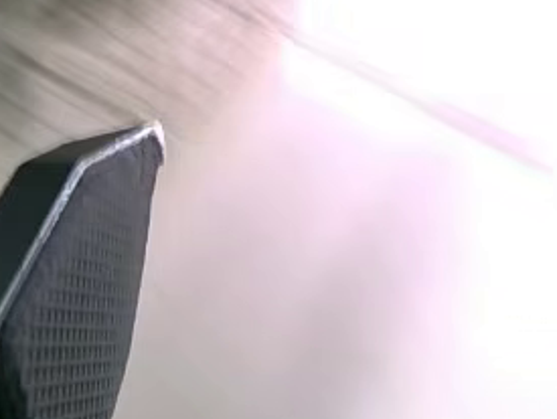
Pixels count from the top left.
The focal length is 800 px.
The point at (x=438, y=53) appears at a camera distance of 348 mm.
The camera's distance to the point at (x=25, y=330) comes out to 66 mm.
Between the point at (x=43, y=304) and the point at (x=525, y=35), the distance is 332 mm.
